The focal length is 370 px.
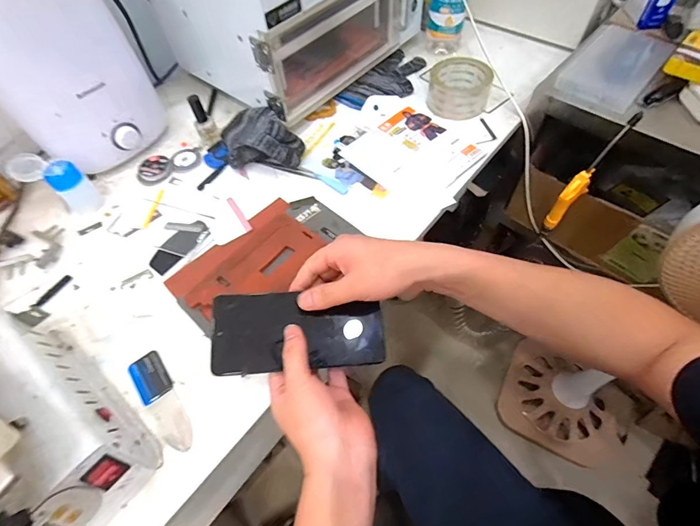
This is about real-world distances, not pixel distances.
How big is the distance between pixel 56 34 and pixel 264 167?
0.946 ft

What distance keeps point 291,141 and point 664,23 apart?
2.047 ft

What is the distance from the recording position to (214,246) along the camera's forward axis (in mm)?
488

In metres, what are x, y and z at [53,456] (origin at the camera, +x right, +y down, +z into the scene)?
(-0.242, 0.158, 0.299)

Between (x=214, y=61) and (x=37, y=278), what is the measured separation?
1.357 ft

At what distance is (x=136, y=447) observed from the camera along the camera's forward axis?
14.35 inches

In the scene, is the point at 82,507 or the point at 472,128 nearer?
the point at 82,507

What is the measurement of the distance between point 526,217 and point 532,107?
21.8 centimetres

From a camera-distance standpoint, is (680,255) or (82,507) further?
(680,255)

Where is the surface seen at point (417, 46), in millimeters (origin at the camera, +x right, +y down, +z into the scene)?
(136, -434, 732)

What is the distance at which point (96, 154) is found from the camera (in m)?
0.535

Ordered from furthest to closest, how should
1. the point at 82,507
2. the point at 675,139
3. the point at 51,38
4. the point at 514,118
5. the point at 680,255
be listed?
the point at 514,118 > the point at 675,139 > the point at 51,38 > the point at 680,255 > the point at 82,507

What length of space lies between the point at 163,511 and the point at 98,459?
8.1 centimetres

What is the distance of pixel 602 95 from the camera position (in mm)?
524

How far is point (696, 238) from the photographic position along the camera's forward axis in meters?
0.374

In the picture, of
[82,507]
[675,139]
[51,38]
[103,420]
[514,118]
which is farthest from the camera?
[514,118]

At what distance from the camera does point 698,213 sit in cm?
37.9

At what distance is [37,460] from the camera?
297 mm

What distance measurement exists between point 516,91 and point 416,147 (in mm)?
234

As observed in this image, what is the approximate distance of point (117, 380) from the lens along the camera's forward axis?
0.406 m

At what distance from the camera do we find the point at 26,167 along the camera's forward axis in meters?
0.497

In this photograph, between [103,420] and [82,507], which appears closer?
[82,507]

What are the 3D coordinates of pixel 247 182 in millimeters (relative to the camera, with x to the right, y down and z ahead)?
(-157, -122, 556)
